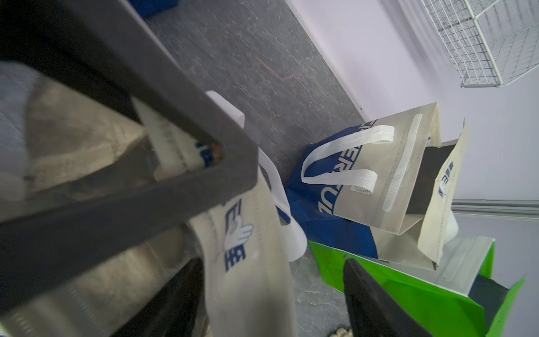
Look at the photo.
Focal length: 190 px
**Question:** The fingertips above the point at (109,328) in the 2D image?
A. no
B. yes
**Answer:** B

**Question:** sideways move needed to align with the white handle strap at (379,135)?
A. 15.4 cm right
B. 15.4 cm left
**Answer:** A

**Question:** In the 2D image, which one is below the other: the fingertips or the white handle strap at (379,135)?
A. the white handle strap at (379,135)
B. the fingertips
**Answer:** B

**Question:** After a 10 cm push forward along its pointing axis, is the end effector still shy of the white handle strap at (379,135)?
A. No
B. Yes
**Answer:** B

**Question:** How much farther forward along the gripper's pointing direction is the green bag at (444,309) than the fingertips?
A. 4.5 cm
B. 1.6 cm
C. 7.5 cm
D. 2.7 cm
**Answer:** C

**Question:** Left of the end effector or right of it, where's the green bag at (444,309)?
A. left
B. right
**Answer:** B

